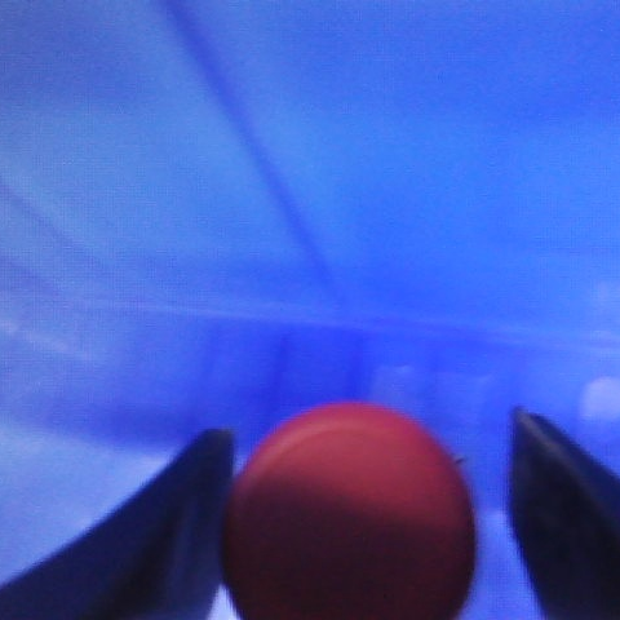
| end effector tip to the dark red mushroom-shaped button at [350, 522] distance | 0.022 m |
